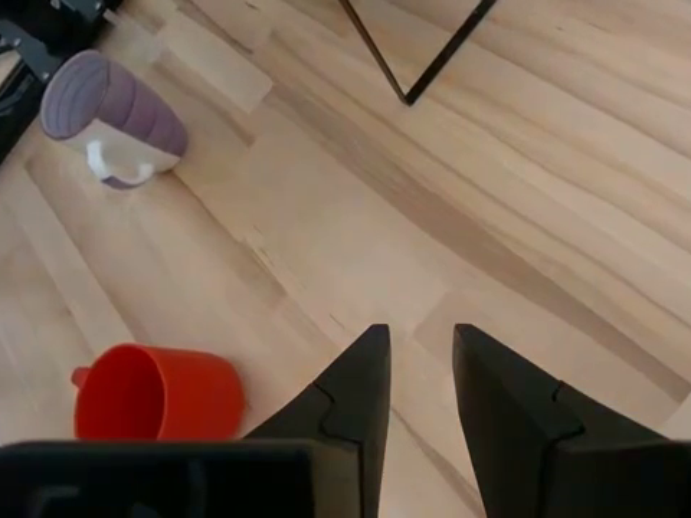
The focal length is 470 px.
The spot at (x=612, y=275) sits 11.4 in from the camera.
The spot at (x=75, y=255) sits 21.0 in from the camera.
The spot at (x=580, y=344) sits 11.3 in from the camera.
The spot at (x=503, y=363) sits 3.2 in from the camera.
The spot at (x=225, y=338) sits 16.3 in from the camera.
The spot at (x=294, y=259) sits 15.9 in from the camera.
